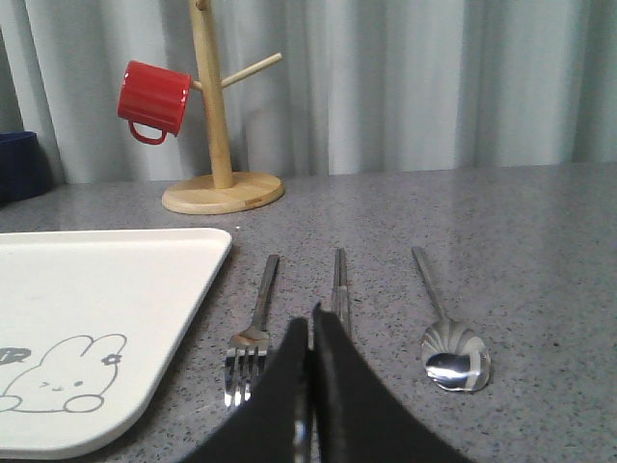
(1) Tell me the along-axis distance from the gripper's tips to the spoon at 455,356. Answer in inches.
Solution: 4.8 in
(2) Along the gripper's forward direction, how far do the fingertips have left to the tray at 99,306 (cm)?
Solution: 20.7 cm
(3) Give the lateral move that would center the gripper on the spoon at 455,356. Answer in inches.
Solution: 3.1 in right
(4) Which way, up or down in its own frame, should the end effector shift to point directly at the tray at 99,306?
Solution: Down
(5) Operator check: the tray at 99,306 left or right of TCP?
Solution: Left
